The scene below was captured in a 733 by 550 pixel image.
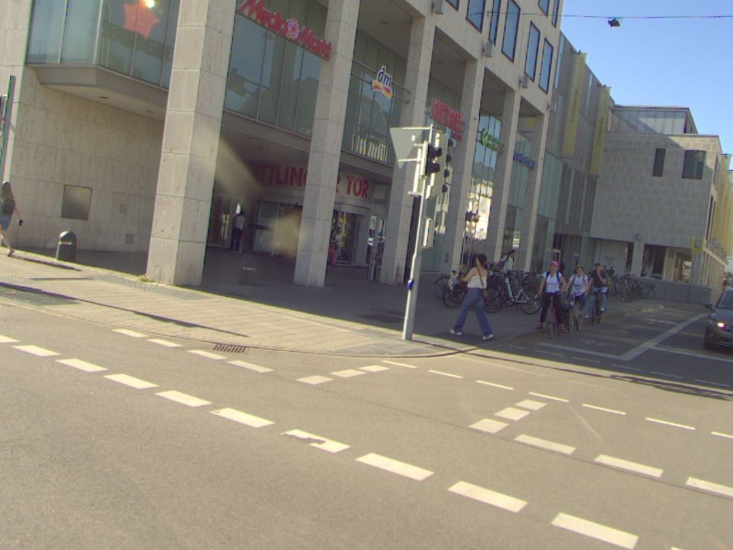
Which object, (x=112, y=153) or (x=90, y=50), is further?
(x=112, y=153)

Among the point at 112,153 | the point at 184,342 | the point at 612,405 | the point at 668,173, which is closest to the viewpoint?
the point at 612,405

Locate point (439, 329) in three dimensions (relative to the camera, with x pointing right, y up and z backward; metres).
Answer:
(1.53, -1.10, -14.08)

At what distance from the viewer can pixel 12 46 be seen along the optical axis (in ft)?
56.2

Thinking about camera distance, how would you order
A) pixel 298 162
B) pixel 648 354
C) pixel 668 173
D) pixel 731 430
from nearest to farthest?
pixel 731 430, pixel 648 354, pixel 298 162, pixel 668 173

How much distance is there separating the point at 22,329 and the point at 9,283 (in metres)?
4.61

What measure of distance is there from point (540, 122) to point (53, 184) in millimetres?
26170

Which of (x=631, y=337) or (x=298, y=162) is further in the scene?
(x=298, y=162)

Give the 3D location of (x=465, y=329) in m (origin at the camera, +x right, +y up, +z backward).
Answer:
(2.00, -1.05, -13.60)

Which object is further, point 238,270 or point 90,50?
point 238,270

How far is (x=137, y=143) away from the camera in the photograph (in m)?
20.7

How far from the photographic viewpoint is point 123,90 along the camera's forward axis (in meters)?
17.1

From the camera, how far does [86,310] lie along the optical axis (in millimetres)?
10403

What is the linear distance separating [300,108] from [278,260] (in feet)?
28.3

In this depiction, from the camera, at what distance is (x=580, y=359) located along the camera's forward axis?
12682 mm

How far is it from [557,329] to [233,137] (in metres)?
12.7

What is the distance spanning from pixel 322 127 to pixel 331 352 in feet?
34.3

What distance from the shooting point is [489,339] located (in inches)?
523

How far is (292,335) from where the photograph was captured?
35.7ft

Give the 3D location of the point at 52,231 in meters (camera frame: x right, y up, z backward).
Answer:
(-8.62, 1.15, -18.45)

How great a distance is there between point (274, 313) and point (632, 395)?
6.61m

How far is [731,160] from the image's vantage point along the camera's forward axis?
2479 inches

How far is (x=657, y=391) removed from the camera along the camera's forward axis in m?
10.0
